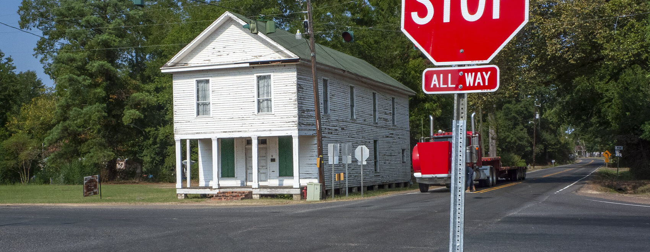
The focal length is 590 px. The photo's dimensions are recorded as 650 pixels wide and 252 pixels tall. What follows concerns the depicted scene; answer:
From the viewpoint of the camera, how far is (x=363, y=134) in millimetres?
31984

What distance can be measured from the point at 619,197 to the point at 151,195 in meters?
22.6

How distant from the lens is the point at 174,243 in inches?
415

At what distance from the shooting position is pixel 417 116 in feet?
148

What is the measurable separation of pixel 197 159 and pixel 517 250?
46.2m

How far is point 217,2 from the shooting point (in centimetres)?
4928

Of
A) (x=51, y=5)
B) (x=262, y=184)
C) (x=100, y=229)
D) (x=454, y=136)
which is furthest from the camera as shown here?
(x=51, y=5)

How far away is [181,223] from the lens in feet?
46.8

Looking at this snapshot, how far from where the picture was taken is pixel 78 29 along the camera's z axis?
48375mm

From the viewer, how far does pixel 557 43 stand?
29.0 metres

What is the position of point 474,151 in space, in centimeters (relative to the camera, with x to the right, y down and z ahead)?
(104, 18, 409)

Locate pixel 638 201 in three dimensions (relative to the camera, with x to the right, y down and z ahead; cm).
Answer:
(1113, 268, 2092)

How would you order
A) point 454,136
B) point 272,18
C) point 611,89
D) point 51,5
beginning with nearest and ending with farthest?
point 454,136
point 611,89
point 272,18
point 51,5

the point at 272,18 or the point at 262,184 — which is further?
the point at 272,18

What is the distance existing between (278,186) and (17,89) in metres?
47.5

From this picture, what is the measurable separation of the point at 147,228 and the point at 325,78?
1626 cm

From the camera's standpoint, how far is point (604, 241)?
32.7ft

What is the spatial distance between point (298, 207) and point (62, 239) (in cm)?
974

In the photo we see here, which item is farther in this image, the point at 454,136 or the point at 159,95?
the point at 159,95

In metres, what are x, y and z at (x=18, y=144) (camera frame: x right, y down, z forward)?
(-27.50, 1.66, 52.78)

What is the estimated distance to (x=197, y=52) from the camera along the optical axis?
27875mm

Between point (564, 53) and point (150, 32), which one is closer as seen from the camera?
point (564, 53)

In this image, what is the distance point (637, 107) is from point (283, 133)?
21.9 meters
